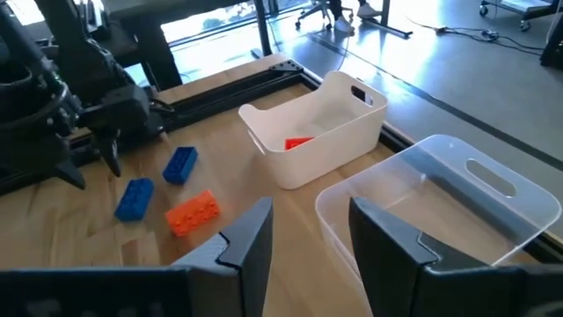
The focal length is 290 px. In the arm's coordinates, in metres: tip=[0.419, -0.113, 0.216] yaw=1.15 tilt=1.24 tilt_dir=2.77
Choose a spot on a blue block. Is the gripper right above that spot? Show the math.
Blue block: at (179, 168)
Going straight down, the gripper lands: below the picture
Gap right in the picture ≈ -0.205 m
Gap up in the picture ≈ 0.260 m
Picture right, in the arm's axes = (cos(yaw), sin(yaw)) = (cos(1.15), sin(1.15)) = (0.408, 0.913)
Picture up, in the arm's axes = (-sin(yaw), cos(yaw)) = (-0.913, 0.408)
Move = gap right × picture right + gap up × picture up = -0.205 × (0.408, 0.913) + 0.260 × (-0.913, 0.408) = (-0.321, -0.081) m
New position = tip + move = (0.419, -0.113) + (-0.321, -0.081) = (0.098, -0.194) m
Length of the move = √((-0.321)² + (-0.081)²) = 0.331 m
Lined up (within 0.02 m)? 0.331 ≥ 0.02, so no
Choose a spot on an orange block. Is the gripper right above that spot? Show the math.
Orange block: at (190, 214)
Going straight down, the gripper lands: below the picture
Gap right in the picture ≈ -0.161 m
Gap up in the picture ≈ 0.166 m
Picture right, in the arm's axes = (cos(yaw), sin(yaw)) = (cos(1.15), sin(1.15)) = (0.408, 0.913)
Picture up, in the arm's axes = (-sin(yaw), cos(yaw)) = (-0.913, 0.408)
Move = gap right × picture right + gap up × picture up = -0.161 × (0.408, 0.913) + 0.166 × (-0.913, 0.408) = (-0.217, -0.079) m
New position = tip + move = (0.419, -0.113) + (-0.217, -0.079) = (0.202, -0.192) m
Length of the move = √((-0.217)² + (-0.079)²) = 0.231 m
Lined up (within 0.02 m)? 0.231 ≥ 0.02, so no
